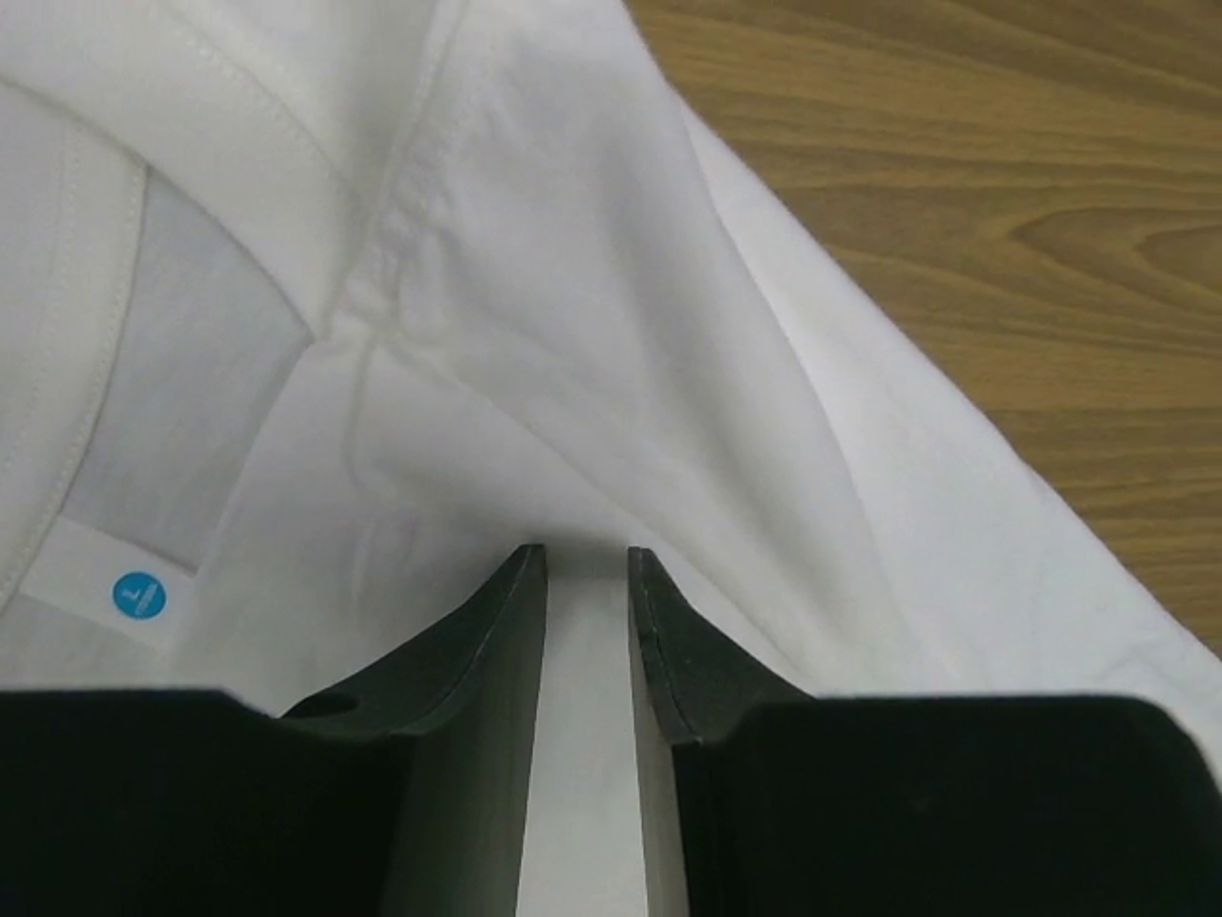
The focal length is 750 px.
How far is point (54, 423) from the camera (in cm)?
12.2
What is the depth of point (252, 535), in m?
0.14
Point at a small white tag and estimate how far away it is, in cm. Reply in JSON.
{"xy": [90, 574], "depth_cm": 12.8}
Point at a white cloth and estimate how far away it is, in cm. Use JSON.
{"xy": [587, 348], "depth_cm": 14.5}
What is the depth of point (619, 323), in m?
0.14
